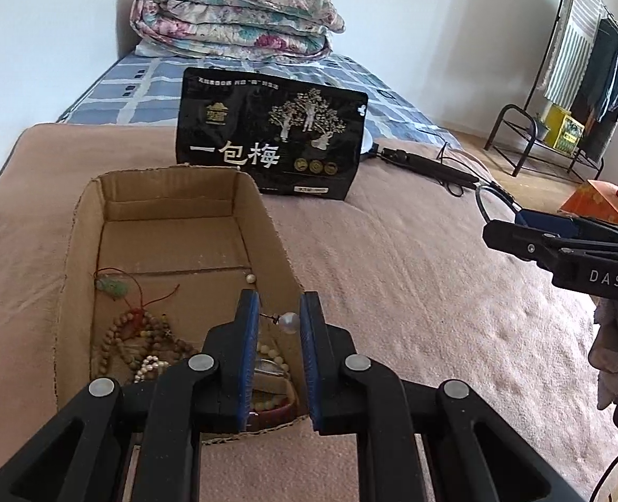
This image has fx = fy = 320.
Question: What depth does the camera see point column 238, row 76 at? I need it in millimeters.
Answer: 332

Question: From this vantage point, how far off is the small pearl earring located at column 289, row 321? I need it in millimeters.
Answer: 122

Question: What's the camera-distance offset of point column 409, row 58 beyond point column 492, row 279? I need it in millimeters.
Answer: 1145

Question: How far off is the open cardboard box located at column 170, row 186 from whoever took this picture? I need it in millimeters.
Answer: 315

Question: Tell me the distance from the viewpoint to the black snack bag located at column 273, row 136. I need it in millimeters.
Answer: 379

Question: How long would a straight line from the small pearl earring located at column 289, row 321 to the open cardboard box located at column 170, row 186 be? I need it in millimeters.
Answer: 255

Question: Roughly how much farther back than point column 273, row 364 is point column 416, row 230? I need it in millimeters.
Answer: 222

